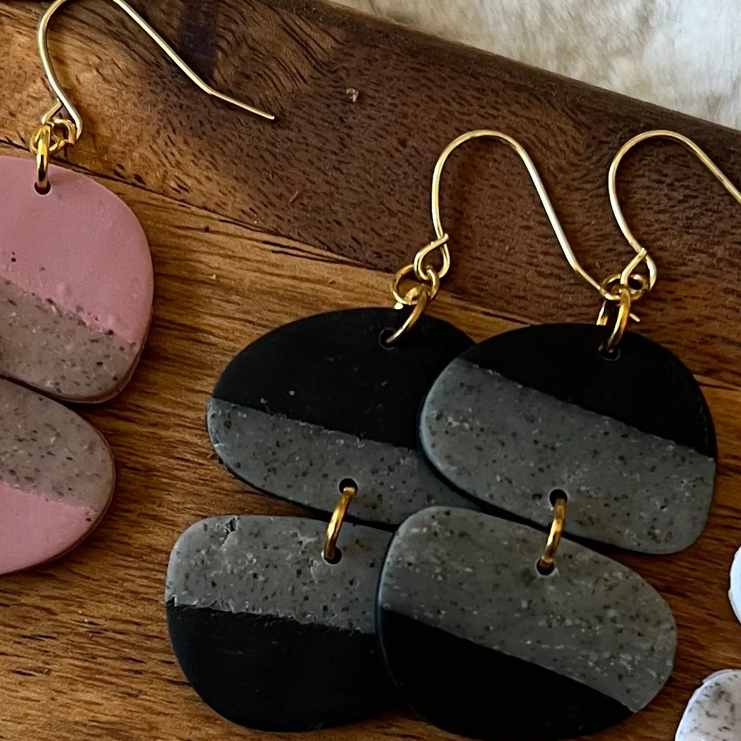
* **line length the pink clay earring located at [1, 324] to the black clay earring located at [556, 507]:** 2 inches
* **depth of the black clay earring located at [556, 507]:** 8 inches
* **range to the pink clay earring located at [1, 324]:** 8 inches
